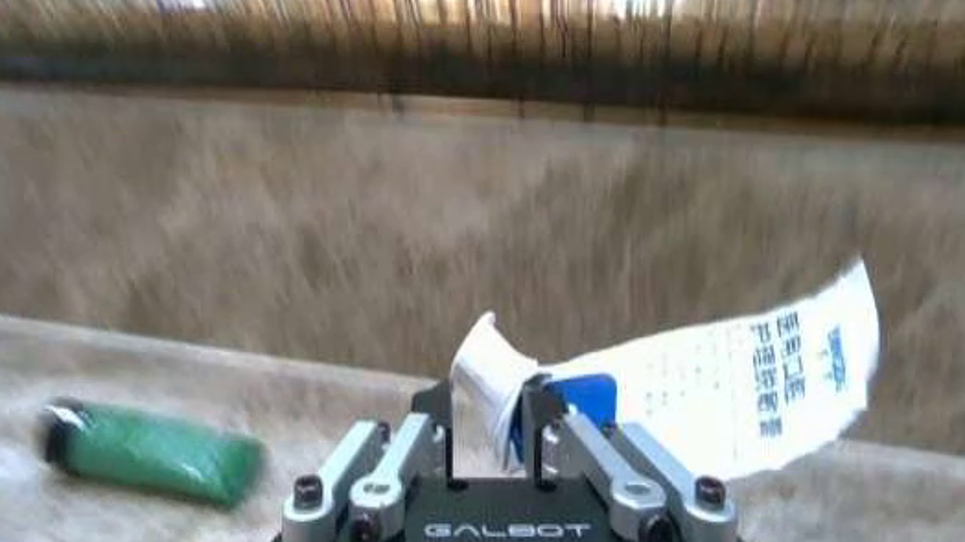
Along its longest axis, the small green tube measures 10.1 cm.
